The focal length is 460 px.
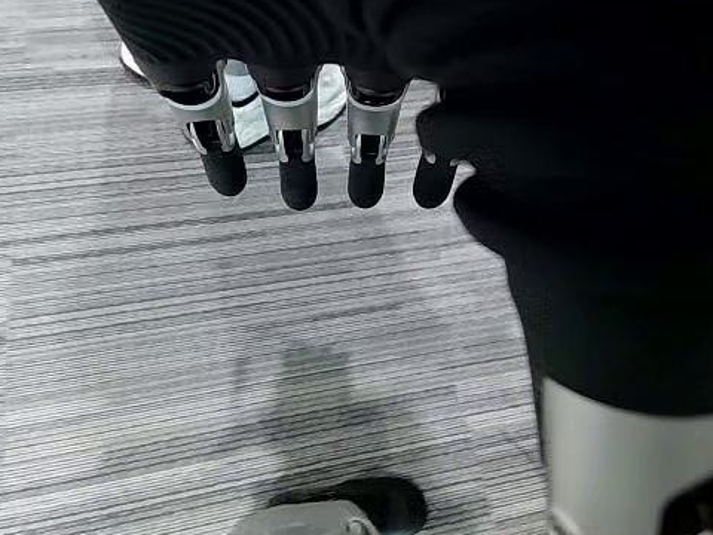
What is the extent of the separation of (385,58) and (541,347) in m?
0.05

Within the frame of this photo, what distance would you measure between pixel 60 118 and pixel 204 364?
1.249ft

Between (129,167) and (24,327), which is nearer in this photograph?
(24,327)

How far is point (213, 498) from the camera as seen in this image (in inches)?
17.84

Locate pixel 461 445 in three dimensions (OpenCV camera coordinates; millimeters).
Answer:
(114, 195, 509)

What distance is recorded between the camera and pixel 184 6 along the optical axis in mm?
78

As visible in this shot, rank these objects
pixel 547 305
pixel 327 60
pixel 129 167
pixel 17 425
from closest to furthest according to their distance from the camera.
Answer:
pixel 547 305 < pixel 327 60 < pixel 17 425 < pixel 129 167

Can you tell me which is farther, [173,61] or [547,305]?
[173,61]

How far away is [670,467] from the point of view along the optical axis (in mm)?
84

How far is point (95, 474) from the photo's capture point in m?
0.44

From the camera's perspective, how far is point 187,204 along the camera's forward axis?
0.57 meters

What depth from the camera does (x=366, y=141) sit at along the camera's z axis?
186mm

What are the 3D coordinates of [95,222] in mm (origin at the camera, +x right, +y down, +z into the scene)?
(-313, -54, 543)

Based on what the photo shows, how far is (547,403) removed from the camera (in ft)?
0.23

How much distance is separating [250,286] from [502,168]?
0.51 m

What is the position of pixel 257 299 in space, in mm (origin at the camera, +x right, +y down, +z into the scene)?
(-117, 38, 540)

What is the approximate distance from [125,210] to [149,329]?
0.16m

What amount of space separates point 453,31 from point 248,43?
0.05 m

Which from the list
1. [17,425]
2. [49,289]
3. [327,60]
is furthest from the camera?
[49,289]

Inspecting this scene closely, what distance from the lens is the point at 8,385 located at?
46.0cm

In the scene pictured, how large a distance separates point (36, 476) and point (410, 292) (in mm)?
446

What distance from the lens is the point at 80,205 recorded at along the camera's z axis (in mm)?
548
